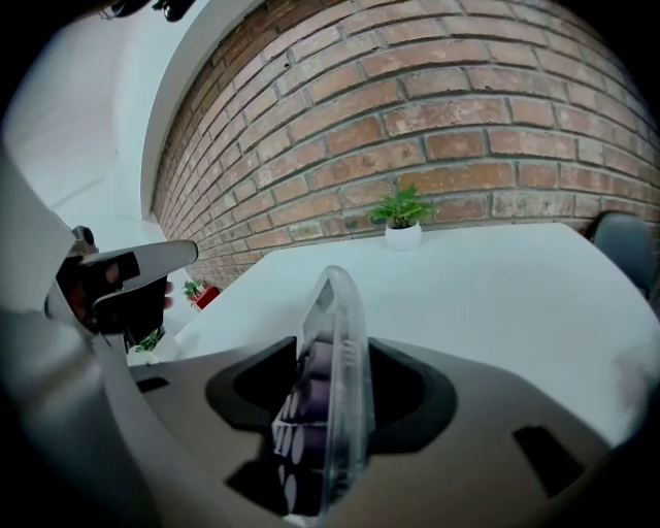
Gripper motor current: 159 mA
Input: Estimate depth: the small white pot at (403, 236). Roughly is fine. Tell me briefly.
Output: Approximately 231 millimeters.
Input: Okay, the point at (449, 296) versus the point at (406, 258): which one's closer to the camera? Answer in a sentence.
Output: Pretty sure it's the point at (449, 296).
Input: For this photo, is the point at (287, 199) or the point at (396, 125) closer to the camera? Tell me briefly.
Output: Looks like the point at (396, 125).
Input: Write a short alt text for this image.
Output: Wide-angle gripper view of a clear package held before a white table and a brick wall.
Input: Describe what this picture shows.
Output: A gripper holds a clear plastic package with dark purple contents in front of a white table, with a potted green plant on the table and a brick wall behind it.
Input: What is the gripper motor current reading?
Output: The gripper motor current is 159 mA.
